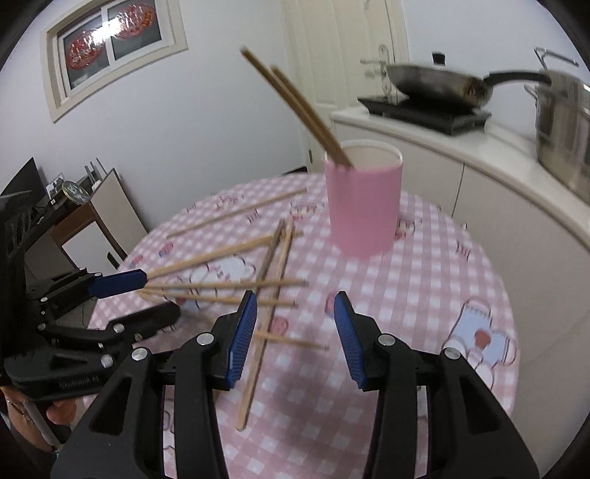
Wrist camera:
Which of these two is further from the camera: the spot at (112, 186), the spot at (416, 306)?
the spot at (112, 186)
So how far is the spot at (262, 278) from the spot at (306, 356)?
~104 mm
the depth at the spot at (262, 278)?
~251 mm
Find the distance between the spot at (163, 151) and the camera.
~1261 mm
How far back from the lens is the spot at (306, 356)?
~178 mm
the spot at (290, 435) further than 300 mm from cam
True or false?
false
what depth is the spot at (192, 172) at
~1452 mm
